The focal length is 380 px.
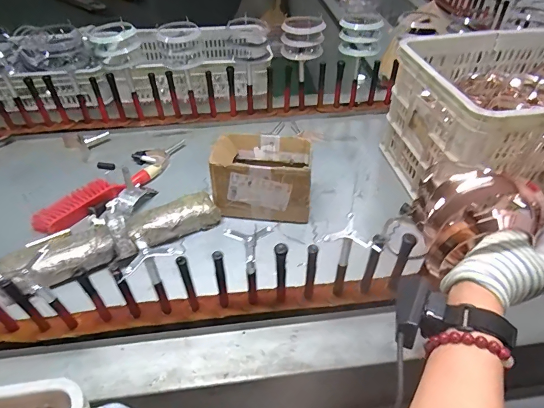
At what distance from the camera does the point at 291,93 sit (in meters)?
1.090

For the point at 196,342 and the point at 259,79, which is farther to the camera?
the point at 259,79

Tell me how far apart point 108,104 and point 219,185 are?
0.636 m

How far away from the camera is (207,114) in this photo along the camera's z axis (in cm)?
110.5

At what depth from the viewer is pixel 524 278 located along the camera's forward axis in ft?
1.234

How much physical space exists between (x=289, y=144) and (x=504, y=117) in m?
0.404

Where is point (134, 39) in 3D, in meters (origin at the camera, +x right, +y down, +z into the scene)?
(-0.350, -0.419, 0.965)

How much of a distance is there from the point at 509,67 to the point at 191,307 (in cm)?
94.0

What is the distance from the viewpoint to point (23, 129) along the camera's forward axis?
1055 mm

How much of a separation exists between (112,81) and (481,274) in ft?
3.287

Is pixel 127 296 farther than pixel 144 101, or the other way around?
pixel 144 101

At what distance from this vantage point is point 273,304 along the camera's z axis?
2.169 feet

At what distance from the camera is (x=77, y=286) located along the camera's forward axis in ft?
2.382

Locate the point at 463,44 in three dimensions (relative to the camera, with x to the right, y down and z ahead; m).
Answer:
(0.452, -0.377, 0.895)

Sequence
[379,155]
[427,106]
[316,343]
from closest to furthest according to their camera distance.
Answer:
[316,343]
[427,106]
[379,155]

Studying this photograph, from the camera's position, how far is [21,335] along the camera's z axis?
624mm

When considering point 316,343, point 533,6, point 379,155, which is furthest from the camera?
point 533,6

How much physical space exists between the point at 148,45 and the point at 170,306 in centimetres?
70.5

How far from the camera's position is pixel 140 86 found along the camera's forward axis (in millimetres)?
1133

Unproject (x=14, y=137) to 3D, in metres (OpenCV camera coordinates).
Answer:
(-0.710, -0.182, 1.045)

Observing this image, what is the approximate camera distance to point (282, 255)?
22.70 inches

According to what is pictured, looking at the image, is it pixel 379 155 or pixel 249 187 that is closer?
pixel 249 187

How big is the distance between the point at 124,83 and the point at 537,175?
3.456ft
